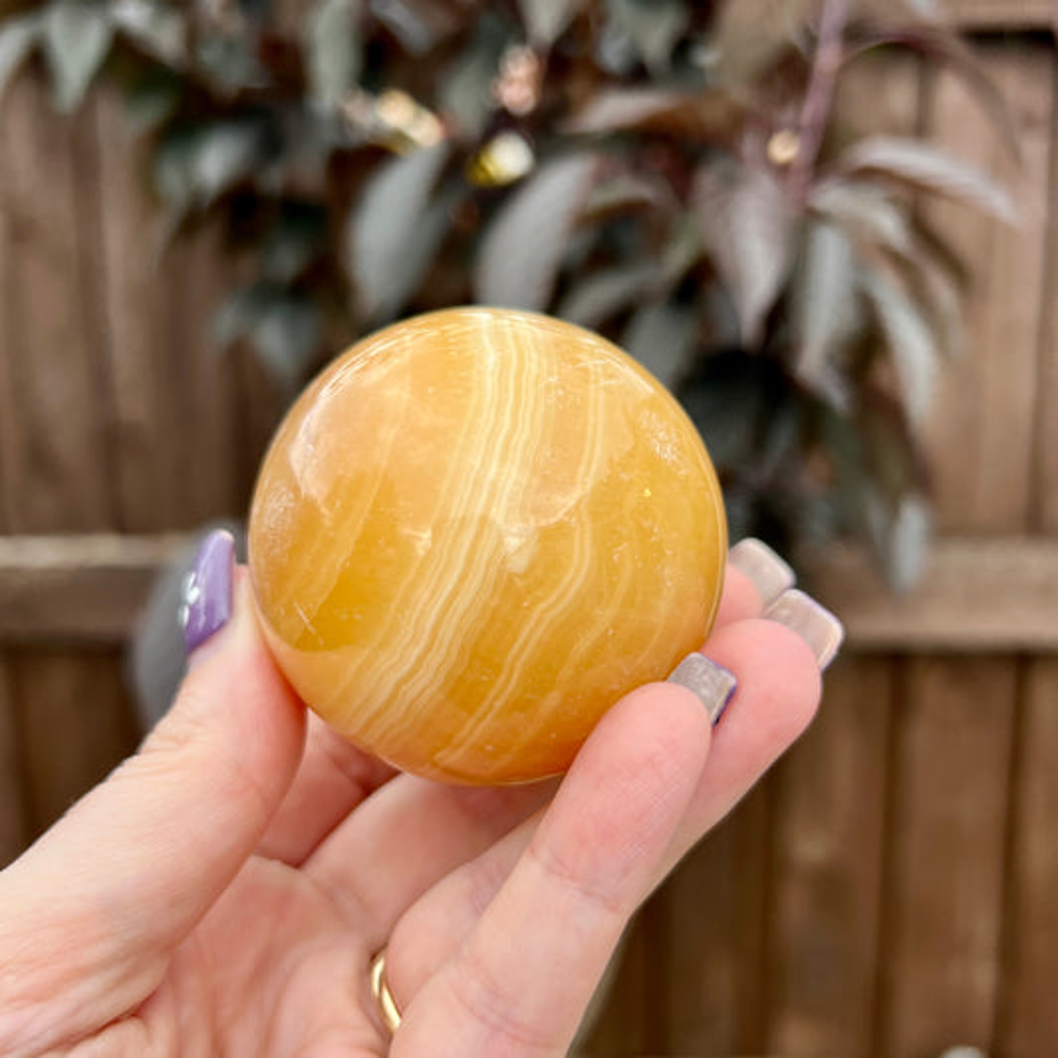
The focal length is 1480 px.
Going straight from the gold ring near column 384, row 993 to the orange calcite sphere near column 485, row 542 covers 7.7 centimeters.
In reality, the orange calcite sphere near column 485, row 542 is 6.5 centimeters wide.
The range from the camera to the gold ring is 22.6 centimeters.
